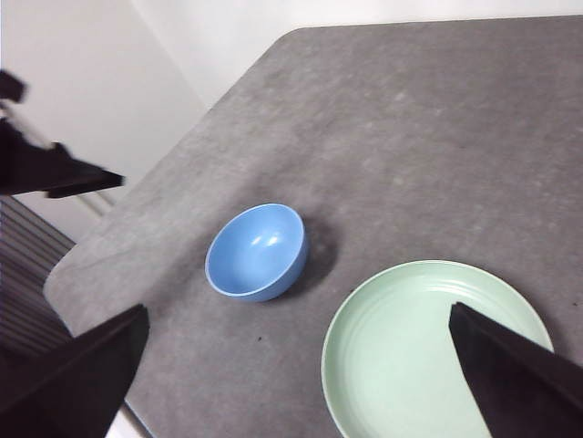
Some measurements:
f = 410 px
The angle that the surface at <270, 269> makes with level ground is 2 degrees.
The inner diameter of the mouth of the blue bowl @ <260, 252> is 129mm.
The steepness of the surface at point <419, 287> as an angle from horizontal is 28 degrees.
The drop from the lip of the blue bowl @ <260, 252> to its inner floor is 52mm.
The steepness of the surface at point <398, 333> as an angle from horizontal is 8 degrees.
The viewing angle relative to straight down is 47 degrees.
